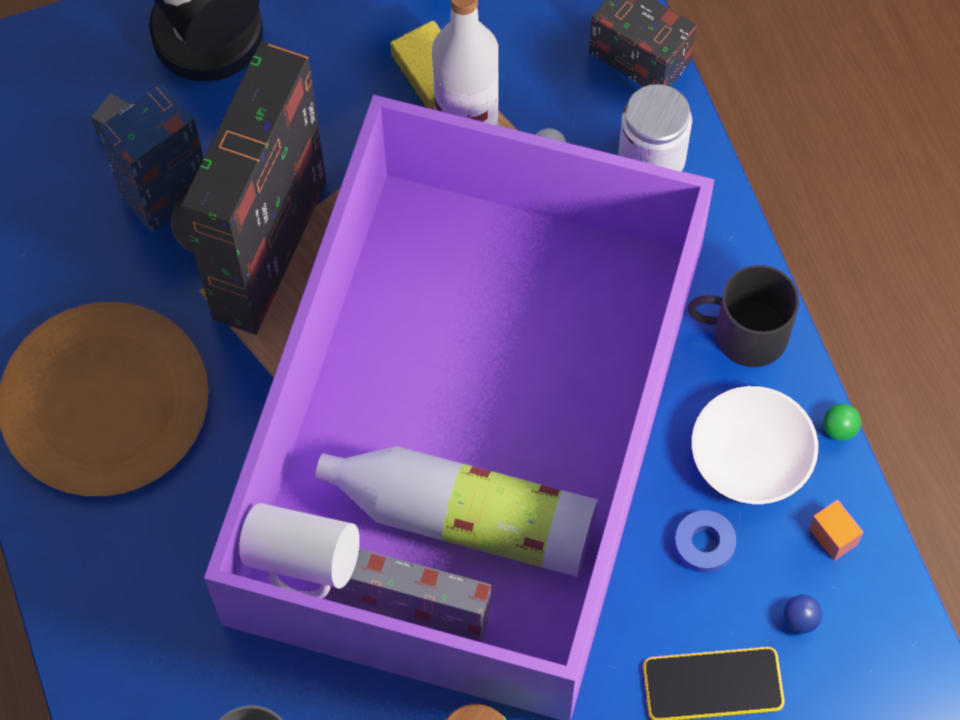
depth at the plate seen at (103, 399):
8.6 ft
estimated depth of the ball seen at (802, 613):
8.1 ft
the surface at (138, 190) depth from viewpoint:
8.6 ft
